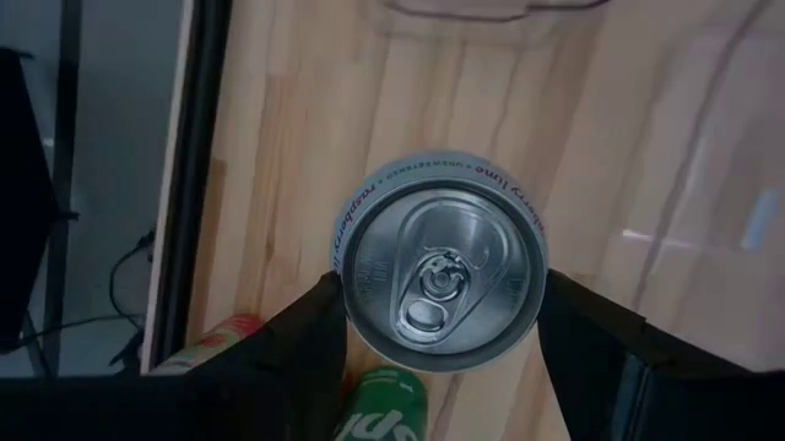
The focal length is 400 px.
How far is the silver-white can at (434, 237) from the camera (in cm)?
10.5
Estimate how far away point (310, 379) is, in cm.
7.2
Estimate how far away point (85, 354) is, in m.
1.438
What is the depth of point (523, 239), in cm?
9.9
